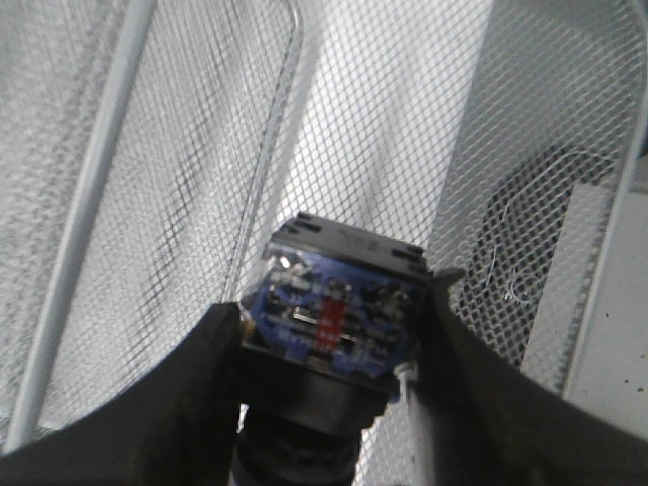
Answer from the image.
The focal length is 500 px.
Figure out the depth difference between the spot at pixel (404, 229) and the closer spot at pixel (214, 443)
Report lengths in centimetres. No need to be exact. Around 18 cm.
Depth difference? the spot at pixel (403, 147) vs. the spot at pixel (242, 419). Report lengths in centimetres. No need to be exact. Around 16 cm.
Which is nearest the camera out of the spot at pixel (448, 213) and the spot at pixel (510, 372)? The spot at pixel (510, 372).
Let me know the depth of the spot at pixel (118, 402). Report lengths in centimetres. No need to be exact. Around 8 cm.
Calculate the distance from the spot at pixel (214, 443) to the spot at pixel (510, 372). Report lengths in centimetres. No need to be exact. Around 6 cm.
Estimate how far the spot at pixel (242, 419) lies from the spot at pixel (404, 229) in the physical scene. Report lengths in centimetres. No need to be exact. Around 18 cm.
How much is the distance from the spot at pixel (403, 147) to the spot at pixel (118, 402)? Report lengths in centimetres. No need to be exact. Around 23 cm.
